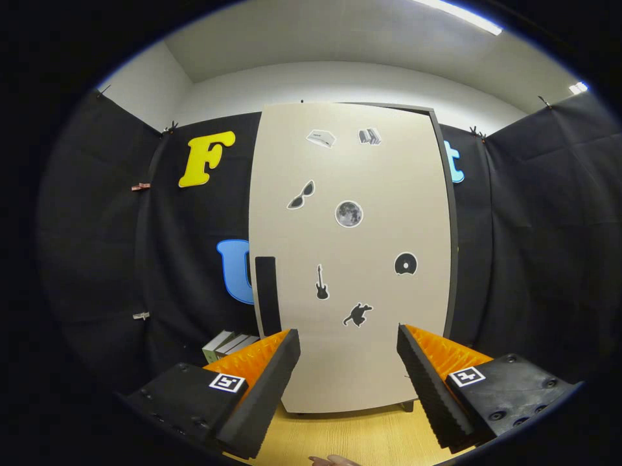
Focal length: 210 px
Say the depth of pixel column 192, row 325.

About 0.790 m

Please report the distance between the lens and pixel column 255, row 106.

About 0.898 m

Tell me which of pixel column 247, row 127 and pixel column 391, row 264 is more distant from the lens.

Pixel column 247, row 127

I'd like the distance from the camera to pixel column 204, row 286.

About 0.799 m

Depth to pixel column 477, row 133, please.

About 0.836 m

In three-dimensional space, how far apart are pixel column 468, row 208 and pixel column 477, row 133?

About 0.599 m

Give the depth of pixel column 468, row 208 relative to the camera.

About 0.834 m

